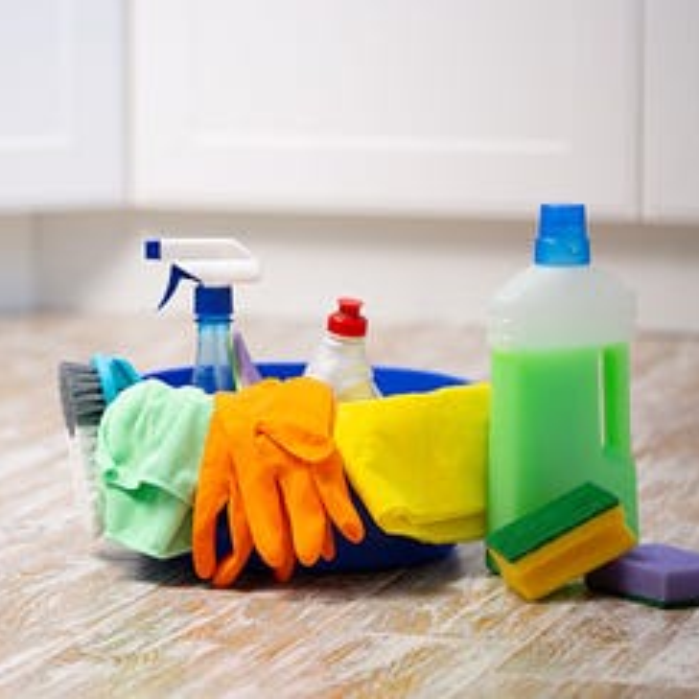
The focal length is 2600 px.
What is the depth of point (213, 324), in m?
2.030
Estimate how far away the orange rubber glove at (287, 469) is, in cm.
190.4
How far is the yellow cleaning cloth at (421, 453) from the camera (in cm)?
189.9
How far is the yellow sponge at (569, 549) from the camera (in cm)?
187.7
